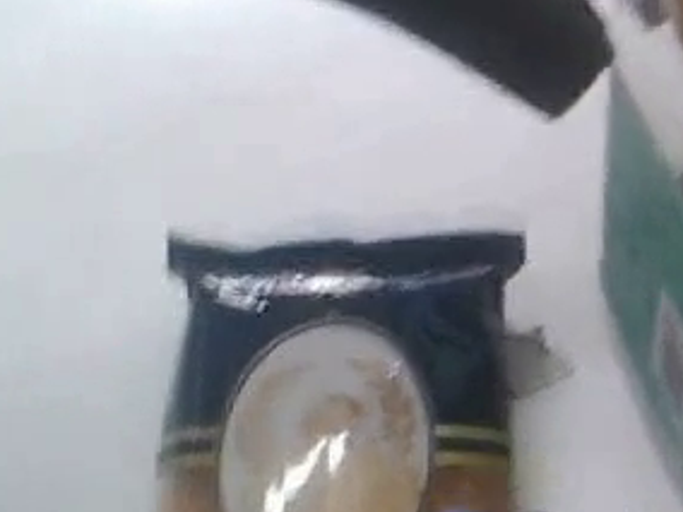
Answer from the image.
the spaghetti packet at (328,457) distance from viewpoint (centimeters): 29
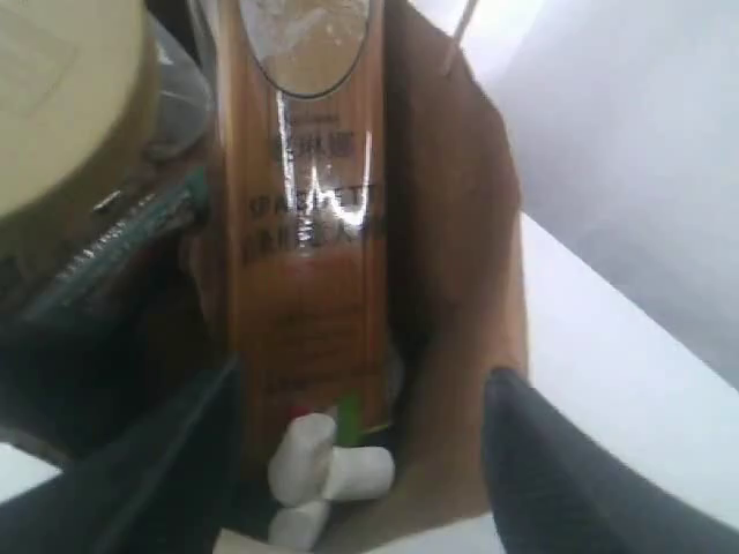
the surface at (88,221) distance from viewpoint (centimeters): 16
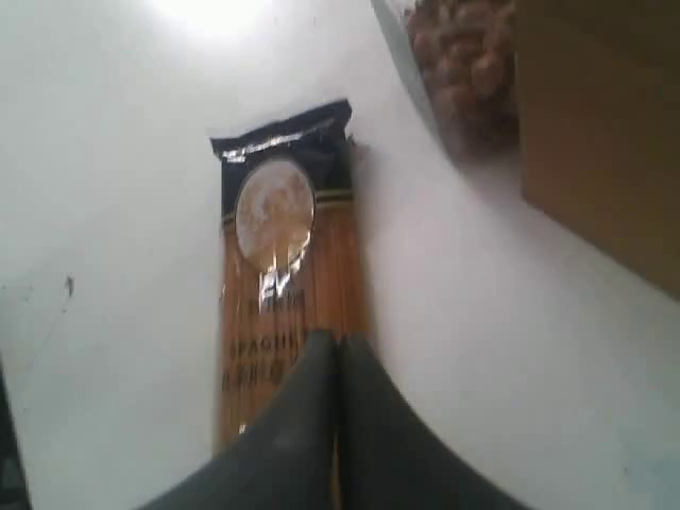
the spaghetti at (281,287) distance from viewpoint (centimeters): 29
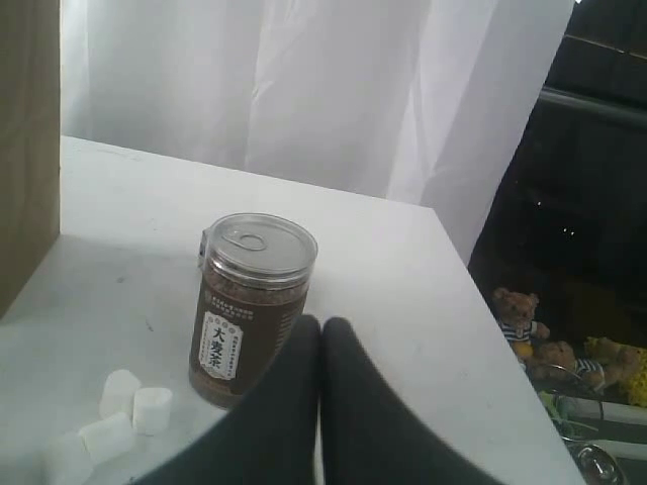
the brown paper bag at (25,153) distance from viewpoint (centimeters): 39
